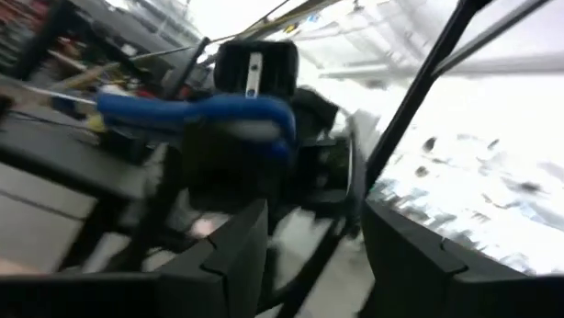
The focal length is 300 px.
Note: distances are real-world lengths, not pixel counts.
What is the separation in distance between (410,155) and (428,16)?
195.0 cm

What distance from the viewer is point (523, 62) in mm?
2740

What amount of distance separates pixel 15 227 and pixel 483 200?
427.2 centimetres

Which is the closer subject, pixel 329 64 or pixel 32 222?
pixel 32 222

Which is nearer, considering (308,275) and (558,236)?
(308,275)

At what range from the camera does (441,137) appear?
12.287ft

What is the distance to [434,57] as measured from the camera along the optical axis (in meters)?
0.640

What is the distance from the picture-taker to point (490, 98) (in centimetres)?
324.1

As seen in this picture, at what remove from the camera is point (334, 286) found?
12.182 feet

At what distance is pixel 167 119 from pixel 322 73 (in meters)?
4.668

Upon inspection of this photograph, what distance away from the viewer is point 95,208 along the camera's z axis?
2.817ft

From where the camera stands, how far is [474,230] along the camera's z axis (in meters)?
3.415

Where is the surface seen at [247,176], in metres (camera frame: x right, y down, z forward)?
(-0.019, 0.009, 0.163)

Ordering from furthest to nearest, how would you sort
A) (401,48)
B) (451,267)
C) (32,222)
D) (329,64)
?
(329,64)
(401,48)
(32,222)
(451,267)

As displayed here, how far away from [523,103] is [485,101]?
36.4 cm

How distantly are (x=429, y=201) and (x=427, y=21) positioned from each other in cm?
223.5

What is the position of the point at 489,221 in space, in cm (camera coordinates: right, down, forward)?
(235.0, 71.5, 328.1)

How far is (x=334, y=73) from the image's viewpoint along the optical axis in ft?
14.513

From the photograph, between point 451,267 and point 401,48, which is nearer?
point 451,267

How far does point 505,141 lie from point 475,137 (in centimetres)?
31.3

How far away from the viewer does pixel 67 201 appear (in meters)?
2.522

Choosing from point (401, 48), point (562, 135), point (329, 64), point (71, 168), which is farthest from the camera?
point (329, 64)

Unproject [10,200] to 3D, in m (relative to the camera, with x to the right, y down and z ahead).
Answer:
(-1.929, 0.298, 2.140)
